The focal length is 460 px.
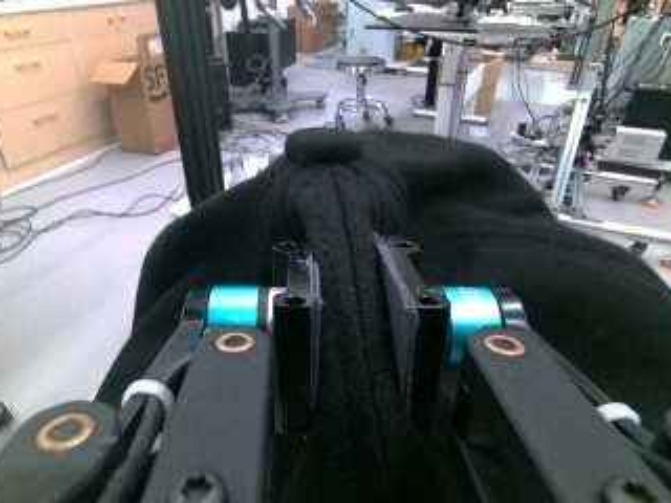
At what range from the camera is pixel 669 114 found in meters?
2.425

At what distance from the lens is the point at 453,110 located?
2.467 metres

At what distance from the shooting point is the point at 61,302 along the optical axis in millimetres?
1480

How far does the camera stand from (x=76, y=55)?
2435mm

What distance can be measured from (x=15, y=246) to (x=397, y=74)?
371.8 centimetres

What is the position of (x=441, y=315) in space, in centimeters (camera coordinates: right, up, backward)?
(1.8, -1.1, -8.0)

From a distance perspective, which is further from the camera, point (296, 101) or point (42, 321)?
point (296, 101)

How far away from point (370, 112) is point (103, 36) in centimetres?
182.0

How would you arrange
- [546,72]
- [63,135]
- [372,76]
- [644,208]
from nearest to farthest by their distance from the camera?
[644,208], [63,135], [546,72], [372,76]

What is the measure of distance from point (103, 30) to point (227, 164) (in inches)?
43.41

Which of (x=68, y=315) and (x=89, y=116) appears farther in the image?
(x=89, y=116)

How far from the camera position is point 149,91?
2507mm

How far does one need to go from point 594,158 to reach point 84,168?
279.2cm

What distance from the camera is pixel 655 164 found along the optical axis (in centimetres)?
246.5

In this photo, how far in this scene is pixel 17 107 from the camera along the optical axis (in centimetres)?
220.1

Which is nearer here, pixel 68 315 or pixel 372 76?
pixel 68 315

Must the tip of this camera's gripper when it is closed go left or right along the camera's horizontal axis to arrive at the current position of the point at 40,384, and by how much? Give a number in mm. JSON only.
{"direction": "left", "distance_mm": 815}

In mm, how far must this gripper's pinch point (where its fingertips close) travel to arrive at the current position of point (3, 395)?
1424

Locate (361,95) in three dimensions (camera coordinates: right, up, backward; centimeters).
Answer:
(17.8, 110.9, -325.5)

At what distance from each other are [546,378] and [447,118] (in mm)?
2618

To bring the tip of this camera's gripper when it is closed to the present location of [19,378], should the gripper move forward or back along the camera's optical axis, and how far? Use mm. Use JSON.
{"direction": "forward", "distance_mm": 1084}

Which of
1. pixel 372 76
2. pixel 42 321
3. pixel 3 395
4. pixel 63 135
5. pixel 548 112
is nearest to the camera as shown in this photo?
pixel 3 395

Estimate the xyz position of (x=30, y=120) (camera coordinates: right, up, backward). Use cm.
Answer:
(-162.1, 69.7, -227.6)

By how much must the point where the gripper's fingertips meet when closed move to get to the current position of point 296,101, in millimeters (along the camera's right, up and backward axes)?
(-301, 1145, -3327)

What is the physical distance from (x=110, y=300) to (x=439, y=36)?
1.527 metres

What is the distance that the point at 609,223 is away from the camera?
192.6 centimetres

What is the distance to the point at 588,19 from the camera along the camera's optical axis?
186.2cm
